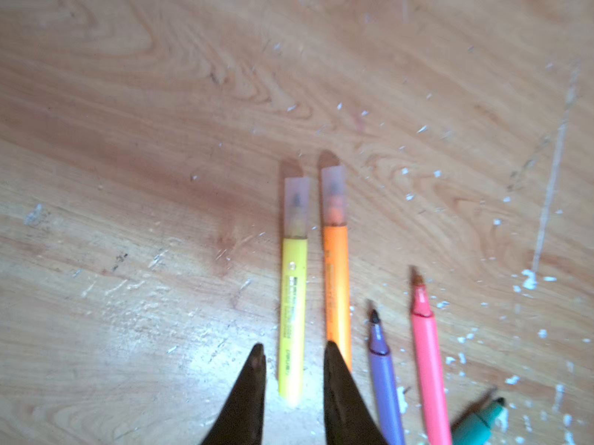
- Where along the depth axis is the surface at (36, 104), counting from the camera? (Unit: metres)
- Close to 0.131 metres.
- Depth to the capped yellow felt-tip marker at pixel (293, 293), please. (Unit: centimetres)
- Around 15.9 centimetres.
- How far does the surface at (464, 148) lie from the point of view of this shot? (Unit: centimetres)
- 19.3 centimetres from the camera.
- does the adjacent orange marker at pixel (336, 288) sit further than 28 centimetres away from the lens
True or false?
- false
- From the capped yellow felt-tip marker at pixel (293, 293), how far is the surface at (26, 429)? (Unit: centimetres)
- The distance is about 16.7 centimetres.
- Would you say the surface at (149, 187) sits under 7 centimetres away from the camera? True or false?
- false
